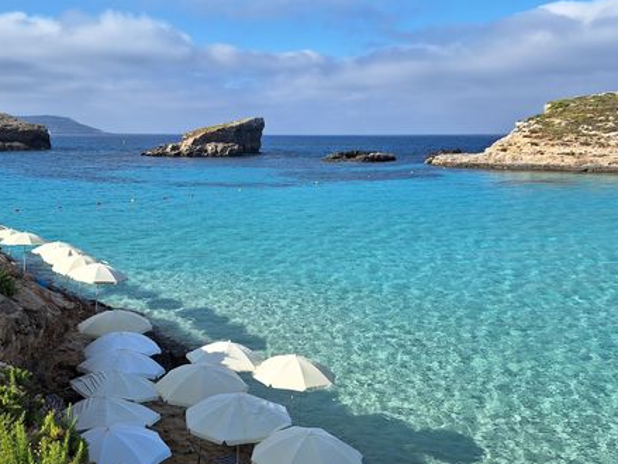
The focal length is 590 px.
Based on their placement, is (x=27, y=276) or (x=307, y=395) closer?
(x=307, y=395)

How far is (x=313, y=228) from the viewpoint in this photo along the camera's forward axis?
132ft

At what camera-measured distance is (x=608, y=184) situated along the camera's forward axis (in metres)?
68.6

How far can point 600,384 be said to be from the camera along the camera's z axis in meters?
17.1

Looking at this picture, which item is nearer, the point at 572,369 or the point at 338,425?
the point at 338,425

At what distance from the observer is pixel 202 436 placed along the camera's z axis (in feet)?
38.8

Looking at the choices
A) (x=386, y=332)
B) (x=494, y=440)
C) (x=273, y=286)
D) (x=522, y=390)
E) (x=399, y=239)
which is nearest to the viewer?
(x=494, y=440)

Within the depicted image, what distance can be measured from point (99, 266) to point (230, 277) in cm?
676

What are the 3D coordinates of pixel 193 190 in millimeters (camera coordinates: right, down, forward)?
(-12592, -4515, 63072)

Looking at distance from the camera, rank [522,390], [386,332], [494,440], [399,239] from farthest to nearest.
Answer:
[399,239] > [386,332] > [522,390] > [494,440]

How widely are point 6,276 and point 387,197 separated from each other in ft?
150

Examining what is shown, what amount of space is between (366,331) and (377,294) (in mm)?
4385

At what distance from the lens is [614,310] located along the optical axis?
23312 millimetres

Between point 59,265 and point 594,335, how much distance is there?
64.2 ft

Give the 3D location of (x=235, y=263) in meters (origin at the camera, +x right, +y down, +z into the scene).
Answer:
(-3.68, 1.58, 29.22)

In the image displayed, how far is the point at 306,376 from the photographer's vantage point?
14486 millimetres

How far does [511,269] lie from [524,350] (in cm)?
1067

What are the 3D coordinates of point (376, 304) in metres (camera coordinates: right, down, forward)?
(2.64, 2.86, 23.48)

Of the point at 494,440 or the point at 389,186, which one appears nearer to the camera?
the point at 494,440

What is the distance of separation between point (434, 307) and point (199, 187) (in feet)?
154

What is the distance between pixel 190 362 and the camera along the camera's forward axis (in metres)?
17.2

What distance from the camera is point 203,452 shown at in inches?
519

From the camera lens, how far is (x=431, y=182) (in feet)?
242
